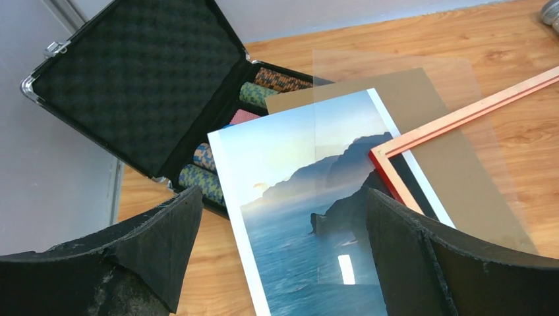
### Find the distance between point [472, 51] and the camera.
574 mm, roughly.

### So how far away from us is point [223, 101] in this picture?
That's 515 mm.

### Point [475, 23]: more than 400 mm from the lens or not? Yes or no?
Yes

